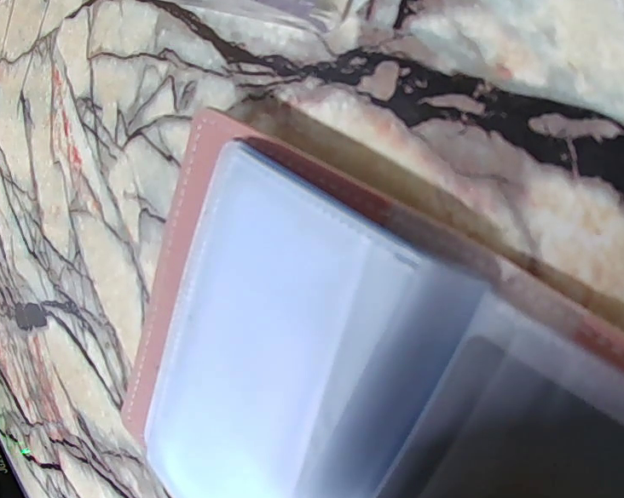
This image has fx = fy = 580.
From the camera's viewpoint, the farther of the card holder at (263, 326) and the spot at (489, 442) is the card holder at (263, 326).
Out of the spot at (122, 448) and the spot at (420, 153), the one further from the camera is the spot at (122, 448).
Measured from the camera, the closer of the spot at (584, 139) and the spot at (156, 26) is the spot at (584, 139).
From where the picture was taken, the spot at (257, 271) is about 12.0 cm away.
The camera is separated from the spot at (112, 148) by 19.6 cm.
